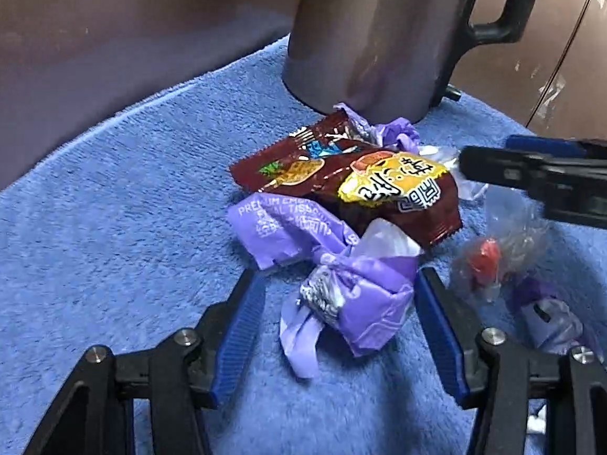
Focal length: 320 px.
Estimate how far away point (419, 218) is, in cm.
15.1
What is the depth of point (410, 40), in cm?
21.6
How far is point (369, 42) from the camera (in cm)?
21.7
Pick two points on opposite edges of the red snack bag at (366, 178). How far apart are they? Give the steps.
Real span ≈ 11.4 cm
Edge pixels: (275, 142), (459, 216)
Span in the image = √((459 - 275)² + (216 - 142)²) = 198 px
